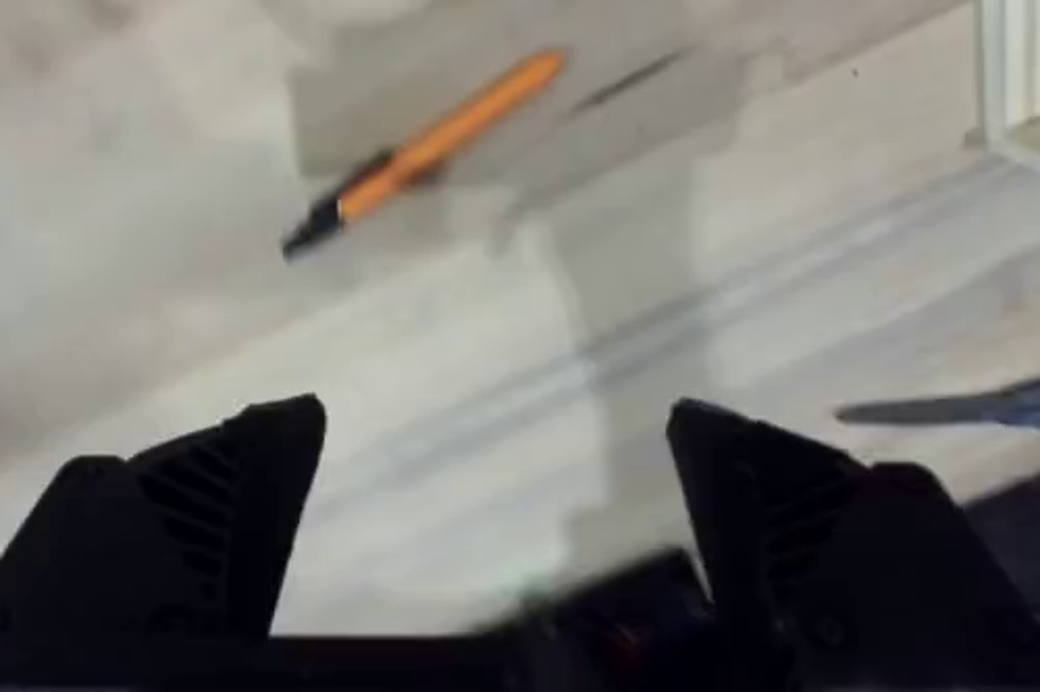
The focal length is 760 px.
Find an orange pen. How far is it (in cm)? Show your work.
Location: (396, 167)
Edge pixels: (283, 245), (564, 55)
Size in the image = √((564 − 283)² + (245 − 55)²) = 339 px
Actual size ≈ 14.5 cm
Distance = focal length × actual size / size in the image = 760 × 14.5 / 339 = 32.5 cm
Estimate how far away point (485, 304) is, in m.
0.372
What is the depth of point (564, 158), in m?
0.338
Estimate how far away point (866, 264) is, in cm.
39.1
